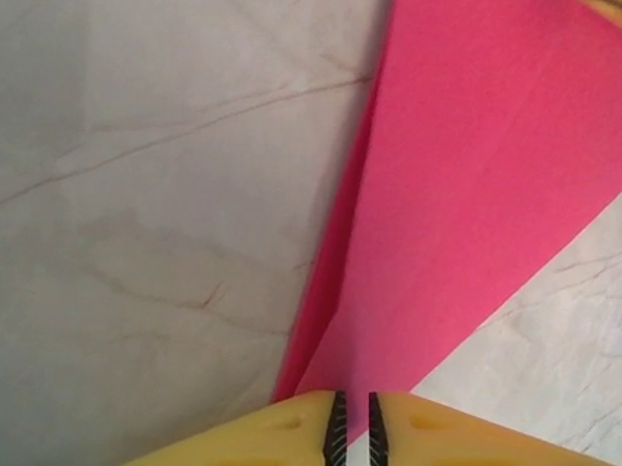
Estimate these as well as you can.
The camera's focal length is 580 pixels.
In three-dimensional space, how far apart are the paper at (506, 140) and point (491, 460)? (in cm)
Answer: 5.7
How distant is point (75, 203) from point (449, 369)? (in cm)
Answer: 7.3
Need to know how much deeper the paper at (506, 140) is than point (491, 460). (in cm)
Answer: 3.3
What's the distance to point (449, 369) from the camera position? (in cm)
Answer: 10.9
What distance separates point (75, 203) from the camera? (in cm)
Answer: 6.9
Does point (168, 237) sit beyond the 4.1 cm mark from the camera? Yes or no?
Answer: yes
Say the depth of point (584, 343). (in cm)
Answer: 13.1
